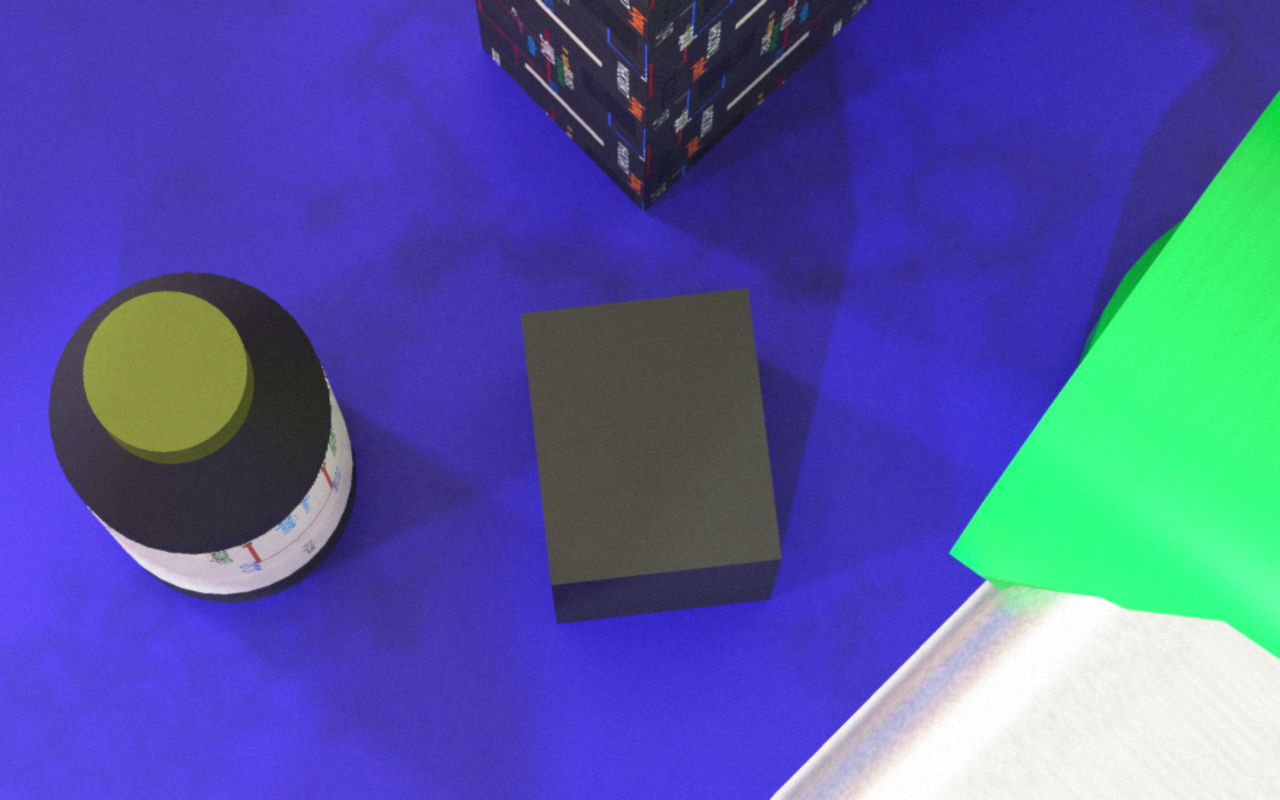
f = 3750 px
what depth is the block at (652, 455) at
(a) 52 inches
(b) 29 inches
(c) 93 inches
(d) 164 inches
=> (b)
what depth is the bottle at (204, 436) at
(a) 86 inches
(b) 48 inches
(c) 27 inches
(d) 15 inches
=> (c)
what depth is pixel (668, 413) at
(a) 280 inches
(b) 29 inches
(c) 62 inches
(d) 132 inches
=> (b)
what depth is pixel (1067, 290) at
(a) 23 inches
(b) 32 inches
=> (b)
